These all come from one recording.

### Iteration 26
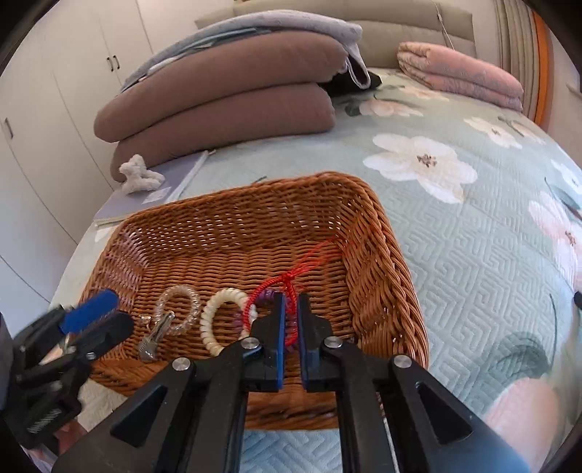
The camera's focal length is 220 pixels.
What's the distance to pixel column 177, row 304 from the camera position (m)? 0.184
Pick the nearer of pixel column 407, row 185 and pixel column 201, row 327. pixel column 201, row 327

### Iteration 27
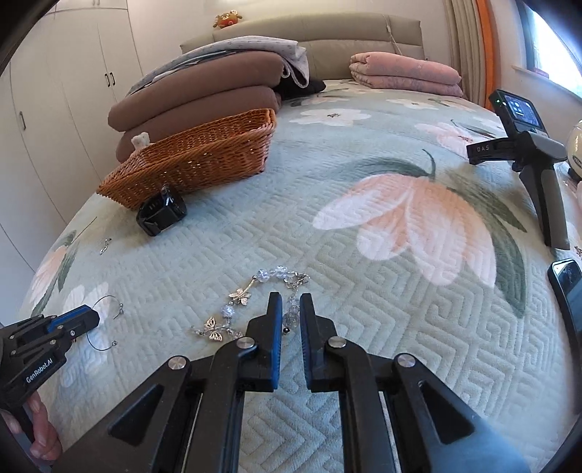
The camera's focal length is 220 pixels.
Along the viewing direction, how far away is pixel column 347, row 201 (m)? 0.212
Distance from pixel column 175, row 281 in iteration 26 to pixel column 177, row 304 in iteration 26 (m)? 0.033
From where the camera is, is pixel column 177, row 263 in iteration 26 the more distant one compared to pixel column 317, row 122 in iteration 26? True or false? False.

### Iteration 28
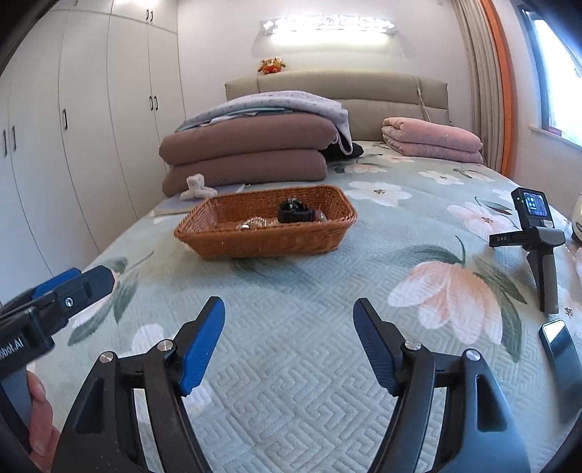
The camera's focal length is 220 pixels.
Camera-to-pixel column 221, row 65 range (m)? 1.496
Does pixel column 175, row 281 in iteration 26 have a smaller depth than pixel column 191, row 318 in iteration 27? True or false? False.
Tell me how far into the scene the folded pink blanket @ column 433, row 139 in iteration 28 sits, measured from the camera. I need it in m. 0.993
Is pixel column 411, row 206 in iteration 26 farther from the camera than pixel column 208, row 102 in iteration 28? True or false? False.
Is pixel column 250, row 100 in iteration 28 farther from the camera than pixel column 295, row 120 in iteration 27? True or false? True.
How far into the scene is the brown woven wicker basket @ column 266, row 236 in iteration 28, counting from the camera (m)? 0.313
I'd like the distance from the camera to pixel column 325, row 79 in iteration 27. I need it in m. 1.288
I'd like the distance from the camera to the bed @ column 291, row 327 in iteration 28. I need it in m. 0.237
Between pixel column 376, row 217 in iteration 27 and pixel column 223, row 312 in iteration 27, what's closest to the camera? pixel column 223, row 312 in iteration 27
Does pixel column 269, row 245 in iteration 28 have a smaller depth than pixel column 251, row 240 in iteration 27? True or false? False.
